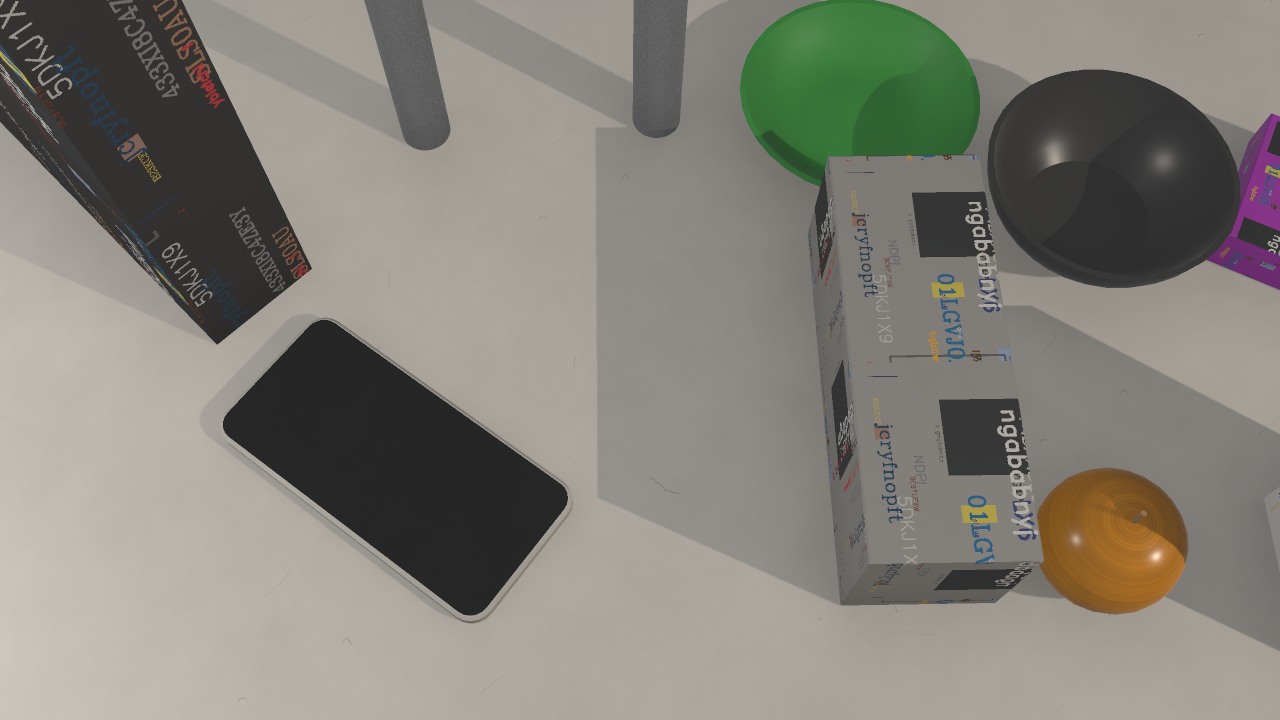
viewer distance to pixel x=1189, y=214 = 24 in.
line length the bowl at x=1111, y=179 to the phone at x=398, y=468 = 15 in.
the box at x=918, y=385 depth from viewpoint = 20 in.
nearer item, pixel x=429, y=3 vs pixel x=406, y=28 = Pixel x=406, y=28.
